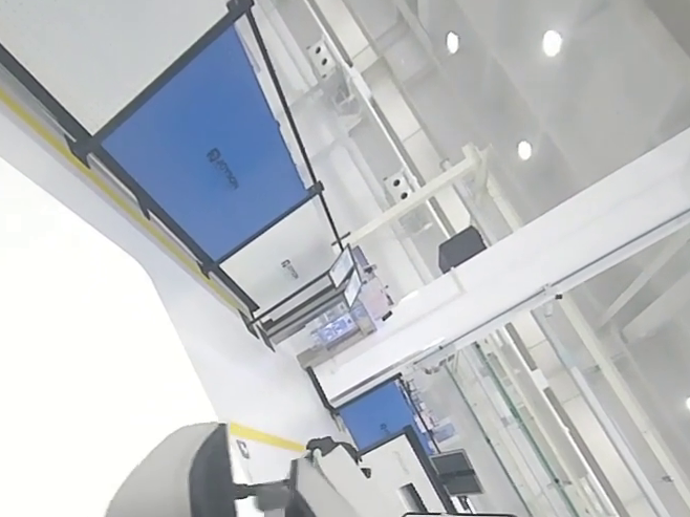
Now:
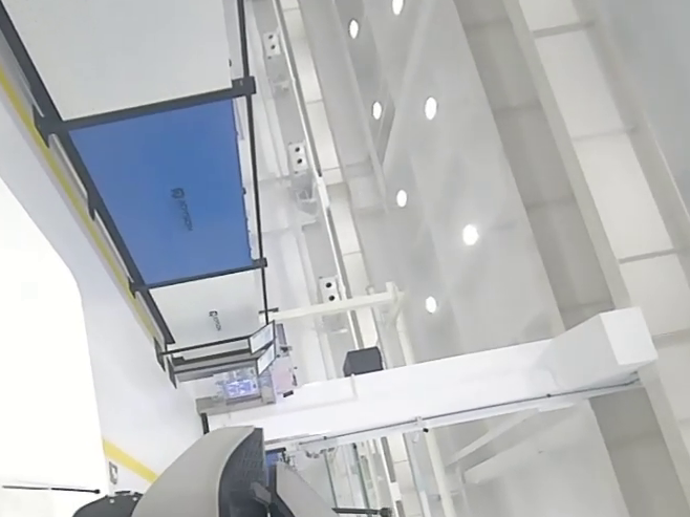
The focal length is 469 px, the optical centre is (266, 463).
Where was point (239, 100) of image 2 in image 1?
[241, 23]
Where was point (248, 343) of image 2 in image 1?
[329, 279]
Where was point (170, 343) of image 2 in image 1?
[255, 309]
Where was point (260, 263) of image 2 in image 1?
[316, 189]
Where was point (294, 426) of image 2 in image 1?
[403, 347]
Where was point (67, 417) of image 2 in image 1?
[176, 395]
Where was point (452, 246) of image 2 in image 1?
[533, 69]
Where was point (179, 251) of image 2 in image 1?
[234, 213]
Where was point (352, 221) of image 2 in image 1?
[403, 98]
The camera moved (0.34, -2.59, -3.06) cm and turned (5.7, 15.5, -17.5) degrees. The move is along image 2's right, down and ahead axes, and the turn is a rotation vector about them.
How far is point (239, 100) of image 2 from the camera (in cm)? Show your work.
In image 1: (241, 23)
Lens distortion: small
With the camera's turn undone = (241, 23) rotated by (-5.7, -15.5, 17.5) degrees = (239, 92)
Disparity in y = 92 - 100 = -8 px, too small to triangulate
Depth by eye ≈ 215.8 cm
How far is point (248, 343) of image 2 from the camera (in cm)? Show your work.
In image 1: (329, 279)
Lens distortion: small
With the camera's turn undone = (329, 279) rotated by (-5.7, -15.5, 17.5) degrees = (247, 340)
Disparity in y = 340 - 343 = -3 px, too small to triangulate
Depth by eye ≈ 393.9 cm
